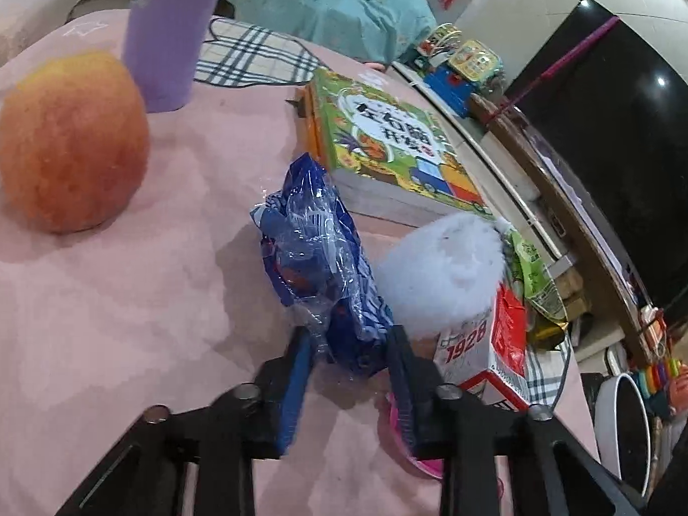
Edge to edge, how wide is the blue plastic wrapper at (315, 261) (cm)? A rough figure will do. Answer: 4 cm
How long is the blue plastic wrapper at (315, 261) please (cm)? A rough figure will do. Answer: 9 cm
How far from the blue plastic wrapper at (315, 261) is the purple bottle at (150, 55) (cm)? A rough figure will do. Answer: 18 cm
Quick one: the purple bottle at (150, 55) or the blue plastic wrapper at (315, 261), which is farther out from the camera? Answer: The purple bottle
